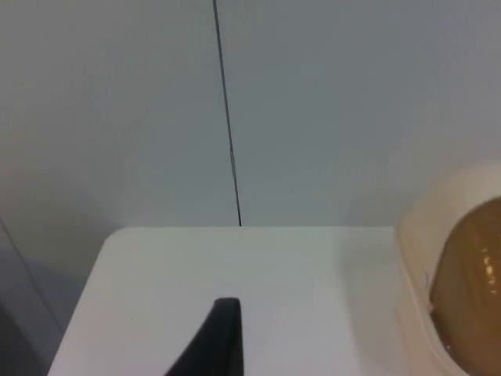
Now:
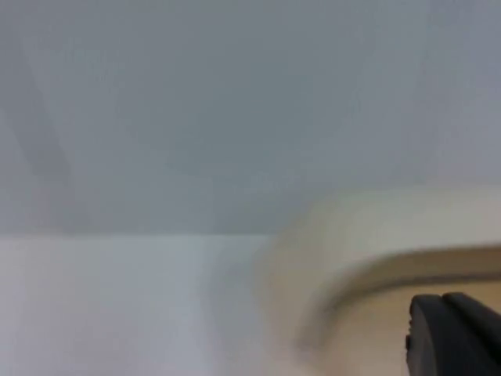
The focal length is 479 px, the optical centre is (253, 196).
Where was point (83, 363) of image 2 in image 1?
[254, 316]
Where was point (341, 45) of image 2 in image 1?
[450, 69]
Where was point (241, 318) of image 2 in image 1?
[372, 290]
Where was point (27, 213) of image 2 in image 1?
[202, 212]
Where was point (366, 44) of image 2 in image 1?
[470, 67]
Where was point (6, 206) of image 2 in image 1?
[188, 206]
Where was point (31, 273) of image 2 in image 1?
[207, 256]
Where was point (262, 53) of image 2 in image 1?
[389, 79]
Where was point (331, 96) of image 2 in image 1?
[442, 109]
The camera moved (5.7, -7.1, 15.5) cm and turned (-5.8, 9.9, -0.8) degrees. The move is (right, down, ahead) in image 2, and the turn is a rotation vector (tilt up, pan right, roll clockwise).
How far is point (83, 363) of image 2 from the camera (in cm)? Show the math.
Same point in image 1: (254, 316)
Lens distortion: small
Corrected for the turn = (254, 316) rotated by (5.8, -9.9, 0.8) degrees = (170, 266)
Disparity in y = 266 − 363 = -97 px
Pixels from centre = 266 − 196 = 70 px
Depth = (focal length × move down − pixels from centre × move ahead) / disparity = (479 × (-7.1) − 70 × 15.5) / (-97) = (-3400.9 − 1085) / (-97) = -4485.9 / (-97) = 46.2 cm
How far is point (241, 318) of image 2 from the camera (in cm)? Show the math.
Same point in image 1: (372, 290)
Lens distortion: small
Corrected for the turn = (372, 290) rotated by (5.8, -9.9, 0.8) degrees = (285, 240)
Disparity in y = 240 − 318 = -78 px
Pixels from centre = 240 − 196 = 44 px
Depth = (focal length × move down − pixels from centre × move ahead) / disparity = (479 × (-7.1) − 44 × 15.5) / (-78) = (-3400.9 − 682) / (-78) = -4082.9 / (-78) = 52.3 cm
